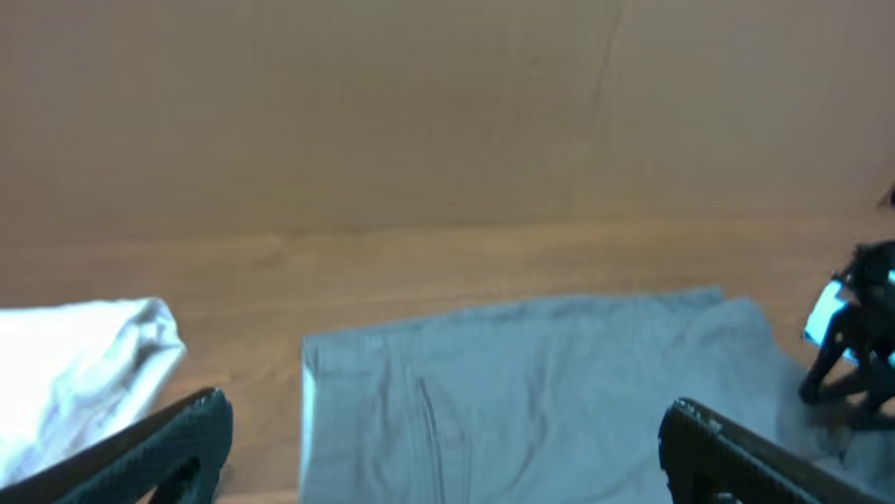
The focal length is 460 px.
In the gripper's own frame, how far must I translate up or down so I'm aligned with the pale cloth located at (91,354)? down by 16.5 cm
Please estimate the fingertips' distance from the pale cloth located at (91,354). 40.4 cm
